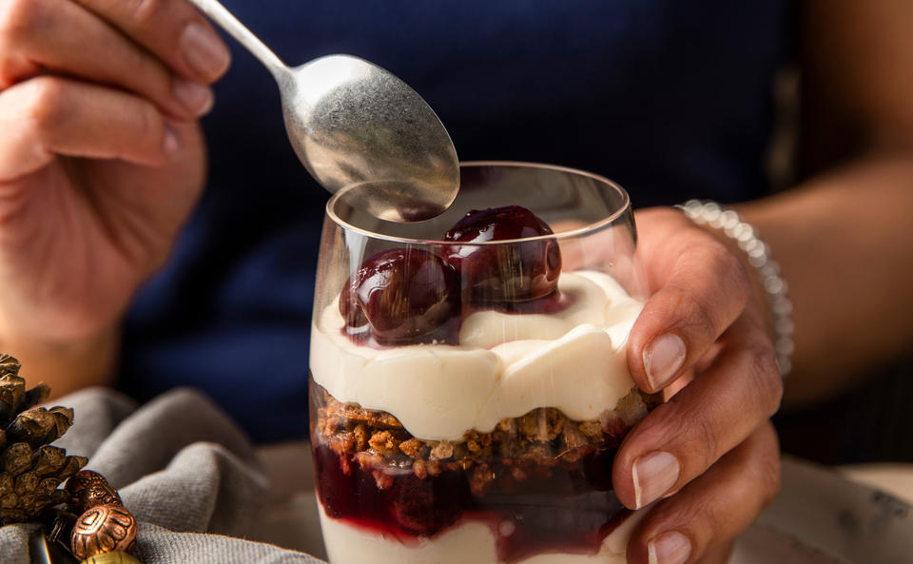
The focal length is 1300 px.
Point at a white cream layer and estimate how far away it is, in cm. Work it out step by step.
Location: (491, 365)
Edge pixels: (317, 382), (625, 342)
Apparent span = √((625 - 317)² + (382 - 342)²) = 311 px
True span ≈ 6.8 cm
Distance = focal length × true span / apparent span = 1300 × 6.8 / 311 = 28.4 cm
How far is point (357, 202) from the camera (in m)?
0.326
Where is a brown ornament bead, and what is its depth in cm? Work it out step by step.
Location: (103, 532)
Edge pixels: (70, 543), (135, 520)
Apparent span = √((135 - 70)² + (543 - 520)²) = 69 px
True span ≈ 1.5 cm
Distance = focal length × true span / apparent span = 1300 × 1.5 / 69 = 28.3 cm
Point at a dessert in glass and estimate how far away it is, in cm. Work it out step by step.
Location: (478, 374)
Edge pixels: (433, 562), (527, 165)
Apparent span = √((527 - 433)² + (562 - 165)²) = 408 px
True span ≈ 9.1 cm
Distance = focal length × true span / apparent span = 1300 × 9.1 / 408 = 29.0 cm
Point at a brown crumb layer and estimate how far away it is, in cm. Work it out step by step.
Location: (475, 448)
Edge pixels: (318, 442), (646, 414)
Apparent span = √((646 - 318)² + (442 - 414)²) = 329 px
True span ≈ 7.3 cm
Distance = focal length × true span / apparent span = 1300 × 7.3 / 329 = 28.8 cm
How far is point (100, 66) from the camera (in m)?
0.367
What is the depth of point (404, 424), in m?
0.287
